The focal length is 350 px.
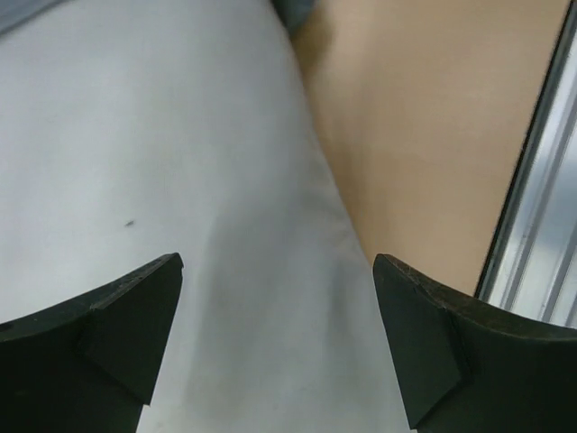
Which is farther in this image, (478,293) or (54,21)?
(478,293)

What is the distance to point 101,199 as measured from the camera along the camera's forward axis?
0.186 m

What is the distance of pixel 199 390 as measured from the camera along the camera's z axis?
0.609 ft

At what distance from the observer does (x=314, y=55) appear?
11.75 inches

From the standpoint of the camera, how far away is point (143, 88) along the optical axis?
0.191 meters

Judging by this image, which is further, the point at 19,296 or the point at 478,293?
the point at 478,293

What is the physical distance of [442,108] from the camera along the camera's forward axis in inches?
11.06

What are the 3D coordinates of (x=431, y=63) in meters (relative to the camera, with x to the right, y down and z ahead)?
(0.112, -0.126, 0.280)

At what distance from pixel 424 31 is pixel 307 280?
219 millimetres

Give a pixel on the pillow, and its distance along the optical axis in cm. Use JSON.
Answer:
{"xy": [181, 135], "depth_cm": 19.6}

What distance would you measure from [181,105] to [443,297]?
0.168 m

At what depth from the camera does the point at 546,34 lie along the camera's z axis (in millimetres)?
261

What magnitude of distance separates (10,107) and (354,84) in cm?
23.5

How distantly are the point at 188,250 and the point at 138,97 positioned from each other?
0.286 feet

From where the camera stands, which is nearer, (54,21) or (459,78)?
(54,21)

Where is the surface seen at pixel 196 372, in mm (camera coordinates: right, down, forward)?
(-50, 80, 186)

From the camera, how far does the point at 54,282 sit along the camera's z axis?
18.3cm

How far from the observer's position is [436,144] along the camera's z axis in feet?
0.933
